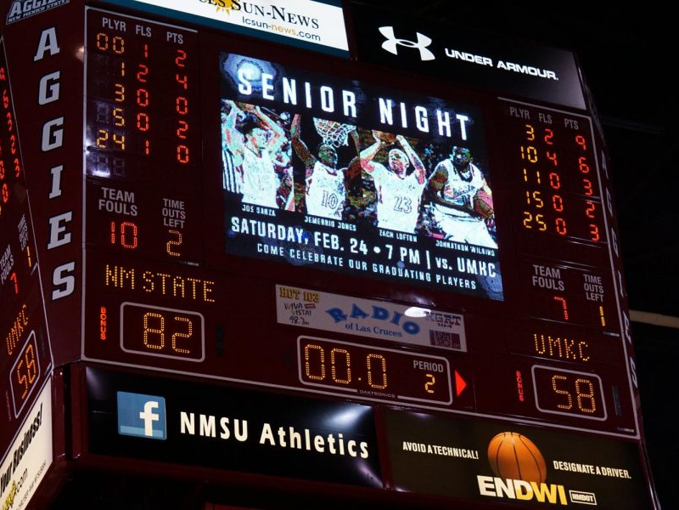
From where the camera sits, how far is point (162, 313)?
7.42m

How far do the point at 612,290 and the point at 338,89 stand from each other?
1.91 metres

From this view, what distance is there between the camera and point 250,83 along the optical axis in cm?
838

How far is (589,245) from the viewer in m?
8.90

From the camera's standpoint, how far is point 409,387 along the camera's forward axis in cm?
793

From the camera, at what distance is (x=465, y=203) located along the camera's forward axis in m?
8.61

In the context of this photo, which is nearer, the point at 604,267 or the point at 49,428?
the point at 49,428

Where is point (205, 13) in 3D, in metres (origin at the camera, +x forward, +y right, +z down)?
(8.67, -0.74, -1.34)

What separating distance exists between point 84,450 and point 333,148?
2351 mm

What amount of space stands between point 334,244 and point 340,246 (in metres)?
0.03

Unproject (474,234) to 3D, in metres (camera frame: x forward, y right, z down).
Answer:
(8.51, 0.73, -0.11)

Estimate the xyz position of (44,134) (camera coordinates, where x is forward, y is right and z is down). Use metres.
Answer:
(7.80, -1.47, -0.60)

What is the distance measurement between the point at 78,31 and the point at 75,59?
0.69ft

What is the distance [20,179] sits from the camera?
25.7 feet

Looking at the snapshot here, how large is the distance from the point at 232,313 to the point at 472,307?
1390mm

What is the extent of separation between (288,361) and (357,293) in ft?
1.95

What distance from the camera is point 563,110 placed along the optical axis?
9465mm

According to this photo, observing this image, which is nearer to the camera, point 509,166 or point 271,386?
point 271,386

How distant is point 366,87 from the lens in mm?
8806

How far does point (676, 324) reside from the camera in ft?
45.1
